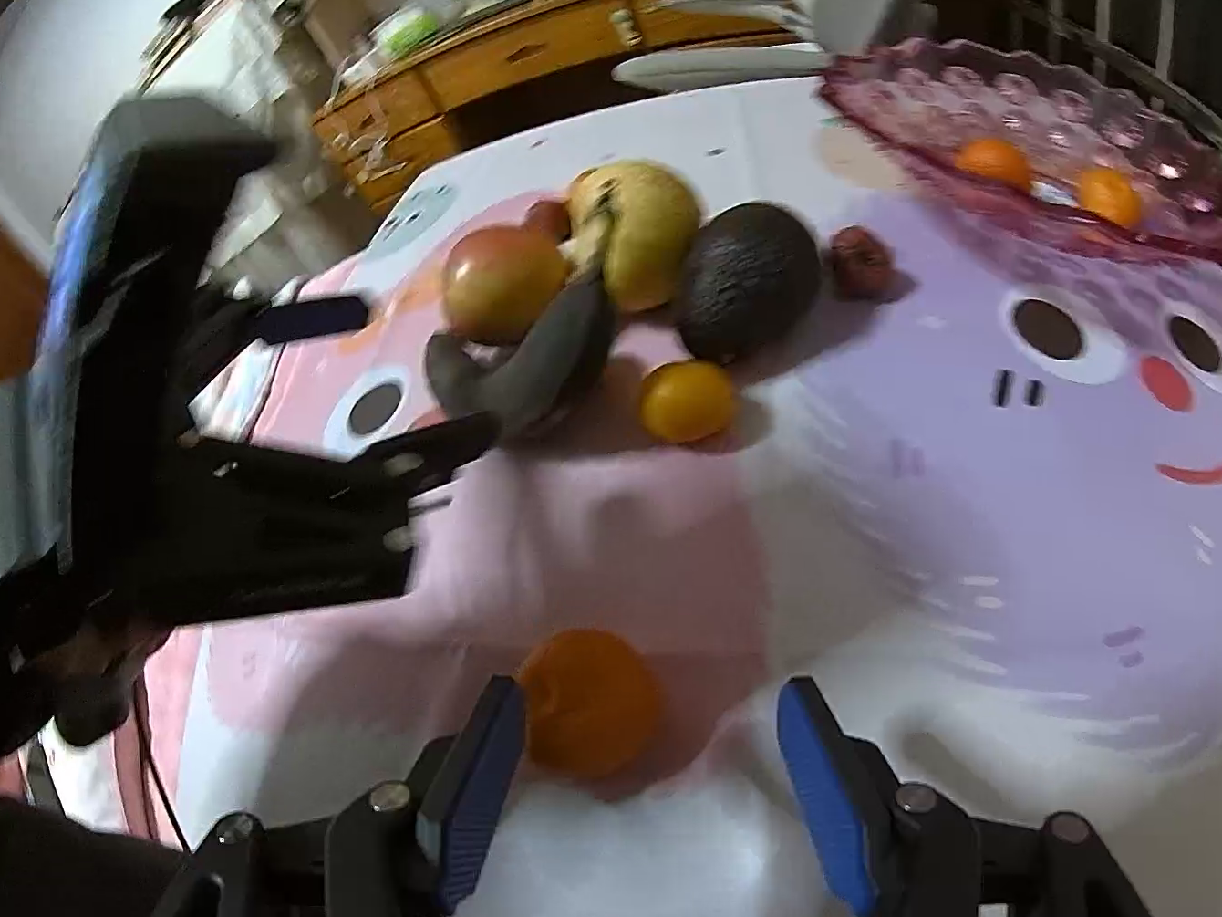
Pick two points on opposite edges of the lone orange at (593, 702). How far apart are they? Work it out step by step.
Actual span ≈ 4.6 cm
Edges: (584, 629), (603, 780)
Apparent span = √((603 − 584)² + (780 − 629)²) = 152 px
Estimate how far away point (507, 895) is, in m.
0.16
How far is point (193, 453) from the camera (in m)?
0.10
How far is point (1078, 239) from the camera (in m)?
0.15
